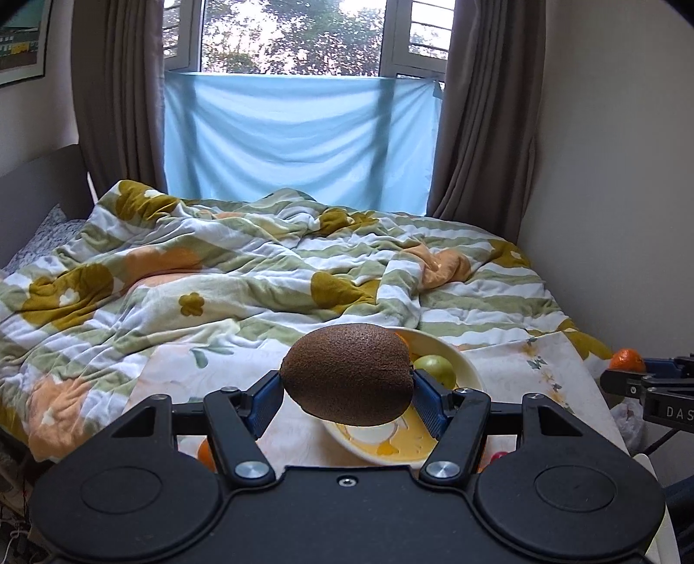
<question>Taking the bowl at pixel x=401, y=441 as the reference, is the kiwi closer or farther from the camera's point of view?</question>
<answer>closer</answer>
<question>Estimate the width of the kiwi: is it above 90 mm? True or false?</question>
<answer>false</answer>
